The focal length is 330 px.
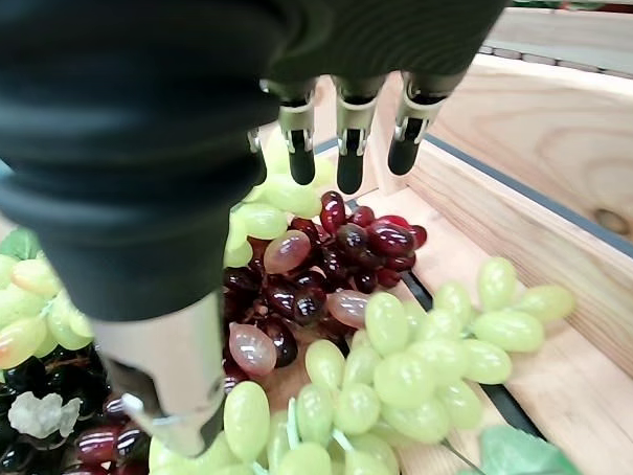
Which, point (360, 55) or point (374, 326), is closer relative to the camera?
point (360, 55)

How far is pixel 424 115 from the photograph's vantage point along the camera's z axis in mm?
140

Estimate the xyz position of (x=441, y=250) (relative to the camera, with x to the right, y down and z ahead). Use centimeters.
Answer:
(11.2, 1.2, 30.1)

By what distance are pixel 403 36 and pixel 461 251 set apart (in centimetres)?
25.7

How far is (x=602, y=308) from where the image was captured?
19.0 centimetres

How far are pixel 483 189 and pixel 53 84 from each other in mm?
272

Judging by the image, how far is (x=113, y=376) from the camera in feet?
0.220

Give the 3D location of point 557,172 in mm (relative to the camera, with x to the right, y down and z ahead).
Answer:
(142, -38, 204)

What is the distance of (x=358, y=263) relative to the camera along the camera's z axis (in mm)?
255

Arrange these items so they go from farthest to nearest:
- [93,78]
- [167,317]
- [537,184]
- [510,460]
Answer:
1. [537,184]
2. [510,460]
3. [167,317]
4. [93,78]

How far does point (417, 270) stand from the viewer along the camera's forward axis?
29.3 cm

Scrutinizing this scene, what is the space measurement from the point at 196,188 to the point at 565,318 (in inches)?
9.86

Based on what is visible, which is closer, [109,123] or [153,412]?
[109,123]

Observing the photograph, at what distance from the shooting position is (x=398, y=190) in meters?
0.383

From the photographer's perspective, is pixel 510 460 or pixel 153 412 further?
pixel 510 460

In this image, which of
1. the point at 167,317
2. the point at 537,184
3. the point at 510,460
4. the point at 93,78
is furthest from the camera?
the point at 537,184

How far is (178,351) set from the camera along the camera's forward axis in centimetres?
6.6

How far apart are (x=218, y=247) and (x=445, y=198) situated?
0.287m

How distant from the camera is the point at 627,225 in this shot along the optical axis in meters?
0.175

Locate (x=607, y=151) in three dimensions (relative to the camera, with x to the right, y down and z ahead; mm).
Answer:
(144, -42, 171)

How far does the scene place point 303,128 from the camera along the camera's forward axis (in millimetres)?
160

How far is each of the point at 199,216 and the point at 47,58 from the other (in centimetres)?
2.7

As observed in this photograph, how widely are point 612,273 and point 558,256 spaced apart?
0.032 metres
